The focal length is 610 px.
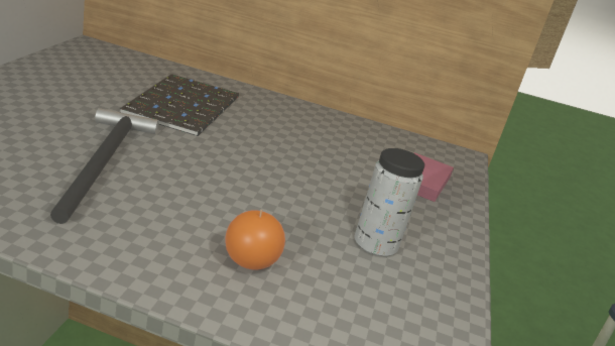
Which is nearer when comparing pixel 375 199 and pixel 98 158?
pixel 375 199

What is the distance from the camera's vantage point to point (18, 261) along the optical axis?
0.735 m

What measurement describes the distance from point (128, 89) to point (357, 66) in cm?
49.4

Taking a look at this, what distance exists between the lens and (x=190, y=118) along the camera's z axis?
1172 mm

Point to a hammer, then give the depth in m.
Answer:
(100, 158), 0.939 m

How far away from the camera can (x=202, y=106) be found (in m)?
1.234

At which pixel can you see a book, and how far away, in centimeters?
(181, 104), 122.2 centimeters

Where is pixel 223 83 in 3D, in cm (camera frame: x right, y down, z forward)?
(-19.4, -20.7, 139.6)

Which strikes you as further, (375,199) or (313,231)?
(313,231)

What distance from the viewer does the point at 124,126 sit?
3.454ft

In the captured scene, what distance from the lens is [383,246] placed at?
0.903 metres

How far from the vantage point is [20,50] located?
4.175ft

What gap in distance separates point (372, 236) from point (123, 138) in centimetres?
46.1

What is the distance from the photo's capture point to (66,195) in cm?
83.5

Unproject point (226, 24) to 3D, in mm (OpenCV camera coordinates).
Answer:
(-185, -339, 1380)

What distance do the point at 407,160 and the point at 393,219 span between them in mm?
86

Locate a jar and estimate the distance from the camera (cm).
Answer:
[389,202], 86.9 cm

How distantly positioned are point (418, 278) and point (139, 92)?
0.700m

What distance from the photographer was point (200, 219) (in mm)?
899

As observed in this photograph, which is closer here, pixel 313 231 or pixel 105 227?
pixel 105 227
